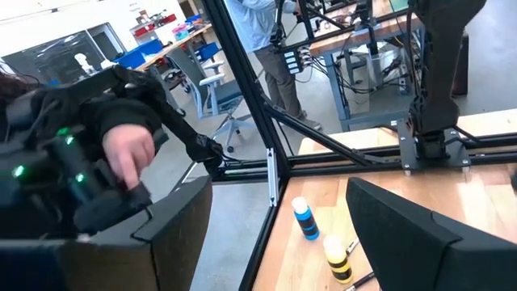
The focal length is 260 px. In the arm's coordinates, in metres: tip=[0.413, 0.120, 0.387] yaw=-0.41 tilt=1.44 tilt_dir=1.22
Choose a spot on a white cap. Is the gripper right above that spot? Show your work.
White cap: at (299, 202)
Going straight down, the gripper lands: below the picture
Gap right in the picture ≈ -0.044 m
Gap up in the picture ≈ 0.315 m
Picture right, in the arm's axes = (cos(yaw), sin(yaw)) = (cos(-0.41), sin(-0.41)) = (0.917, -0.399)
Picture up, in the arm's axes = (-sin(yaw), cos(yaw)) = (0.399, 0.917)
Move = gap right · picture right + gap up · picture up = -0.044 · (0.917, -0.399) + 0.315 · (0.399, 0.917) = (0.085, 0.306) m
New position = tip + move = (0.413, 0.120) + (0.085, 0.306) = (0.498, 0.426) m
Length of the move = √(0.085² + 0.306²) = 0.318 m
Lined up (within 0.02 m)? 0.318 ≥ 0.02, so no
